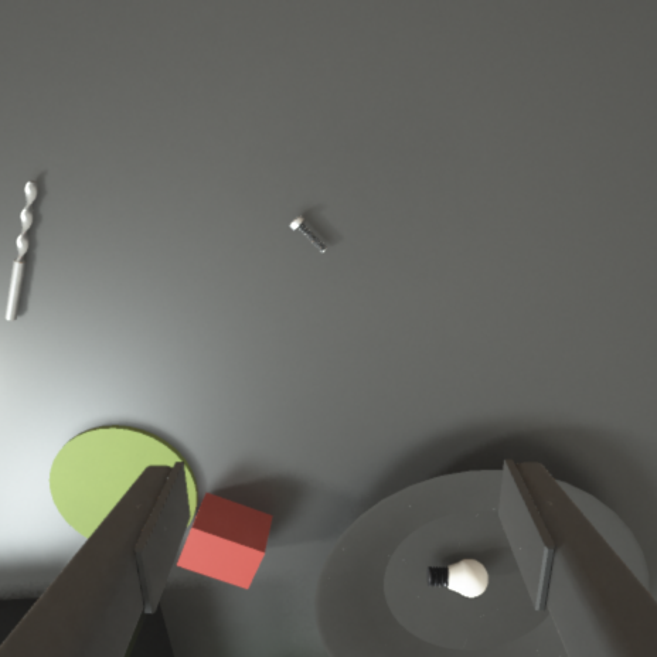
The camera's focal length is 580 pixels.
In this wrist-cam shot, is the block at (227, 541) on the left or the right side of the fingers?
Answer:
left
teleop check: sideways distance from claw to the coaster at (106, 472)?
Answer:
left: 138 mm
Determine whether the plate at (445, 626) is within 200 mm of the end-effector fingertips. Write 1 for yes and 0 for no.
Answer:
0
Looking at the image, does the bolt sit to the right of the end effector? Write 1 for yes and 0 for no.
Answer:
0
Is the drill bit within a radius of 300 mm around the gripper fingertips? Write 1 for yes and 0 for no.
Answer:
1
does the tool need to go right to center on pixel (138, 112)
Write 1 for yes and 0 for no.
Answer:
0
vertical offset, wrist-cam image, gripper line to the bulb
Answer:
down: 172 mm
